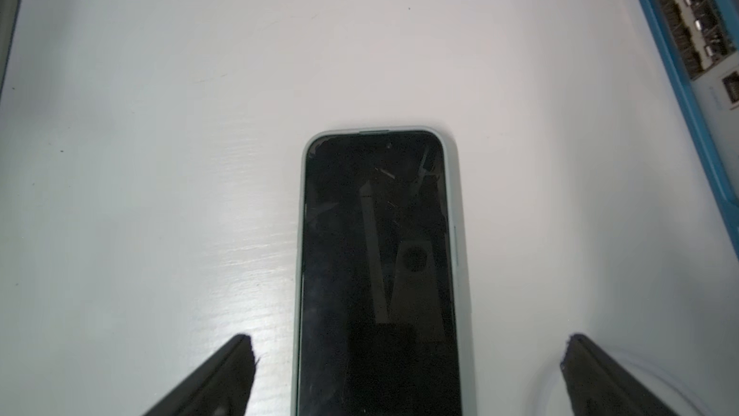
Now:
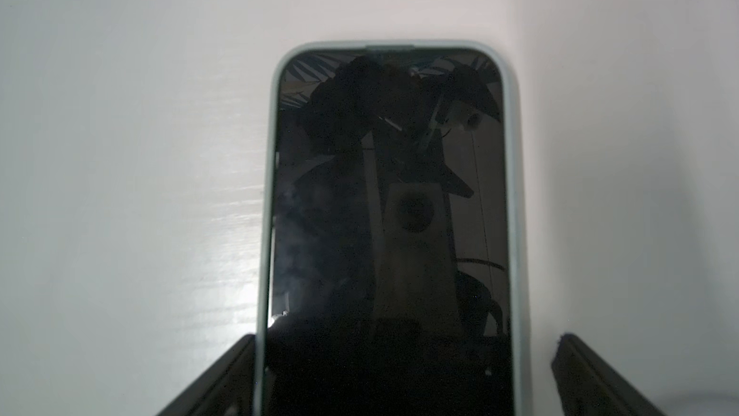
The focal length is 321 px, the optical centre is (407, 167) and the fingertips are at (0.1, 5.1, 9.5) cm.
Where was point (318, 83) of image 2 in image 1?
[330, 158]
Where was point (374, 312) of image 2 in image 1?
[378, 318]
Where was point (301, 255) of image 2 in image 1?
[324, 277]
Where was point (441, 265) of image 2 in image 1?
[432, 292]
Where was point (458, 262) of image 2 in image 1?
[440, 288]
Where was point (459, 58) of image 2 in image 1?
[417, 137]
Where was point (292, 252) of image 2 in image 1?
[317, 275]
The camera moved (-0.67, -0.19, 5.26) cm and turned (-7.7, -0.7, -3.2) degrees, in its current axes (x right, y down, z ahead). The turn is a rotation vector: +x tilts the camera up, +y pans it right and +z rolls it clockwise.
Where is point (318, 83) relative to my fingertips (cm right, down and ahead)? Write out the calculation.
In image 1: (330, 158)
Lens distortion: small, but non-square pixels can throw off triangulation
Estimated depth ≈ 10.1 cm
Right of the camera = (x - centre x) * depth / focal length = (318 - 407) * 10.1 / 321 = -2.8 cm
Down from the camera = (y - centre y) * depth / focal length = (83 - 167) * 10.1 / 321 = -2.6 cm
Offset = (right, down, depth) - fingertips = (-2.8, -2.6, 10.1) - (0.1, 5.1, 9.5) = (-2.9, -7.7, 0.6) cm
Between the fingers? no
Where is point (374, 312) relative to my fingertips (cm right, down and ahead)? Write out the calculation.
In image 1: (378, 318)
Lens distortion: small, but non-square pixels can throw off triangulation
Estimated depth ≈ 9.2 cm
Right of the camera ≈ -1.0 cm
Down from the camera ≈ 3.9 cm
Offset = (right, down, depth) - fingertips = (-1.0, 3.9, 9.2) - (0.1, 5.1, 9.5) = (-1.1, -1.2, -0.3) cm
Between the fingers? maybe
